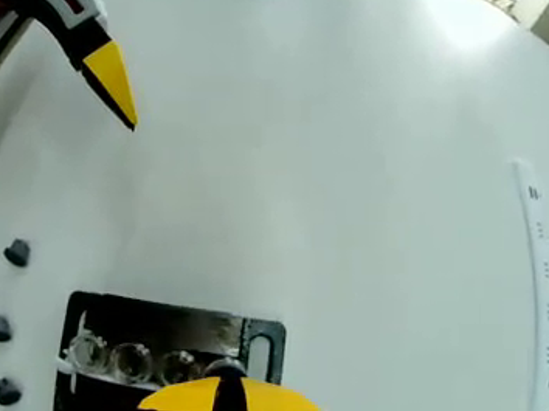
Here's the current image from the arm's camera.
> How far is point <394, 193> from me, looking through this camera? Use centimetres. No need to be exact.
25
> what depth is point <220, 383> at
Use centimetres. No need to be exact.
9
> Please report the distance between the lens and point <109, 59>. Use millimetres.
144
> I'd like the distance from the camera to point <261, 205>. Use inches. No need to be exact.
9
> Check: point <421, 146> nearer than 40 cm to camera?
yes
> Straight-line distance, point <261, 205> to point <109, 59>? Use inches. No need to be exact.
5
